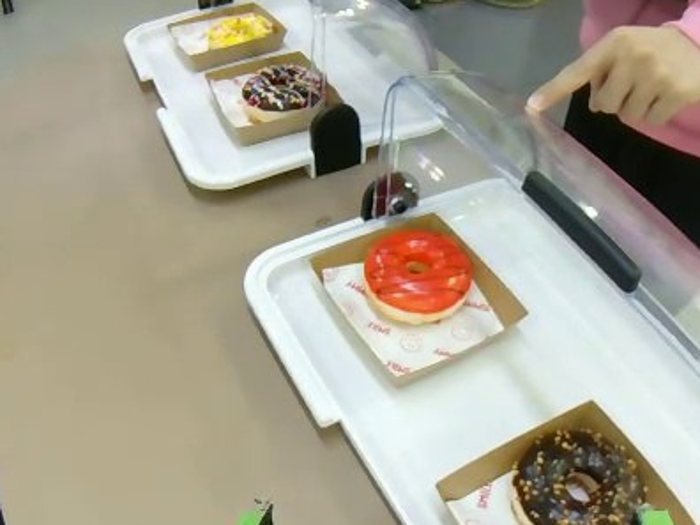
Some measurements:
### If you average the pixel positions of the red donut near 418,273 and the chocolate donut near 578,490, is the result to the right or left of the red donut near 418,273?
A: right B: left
A

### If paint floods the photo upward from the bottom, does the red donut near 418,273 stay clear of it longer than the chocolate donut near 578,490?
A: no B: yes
B

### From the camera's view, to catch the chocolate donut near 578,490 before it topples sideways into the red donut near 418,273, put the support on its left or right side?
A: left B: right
A

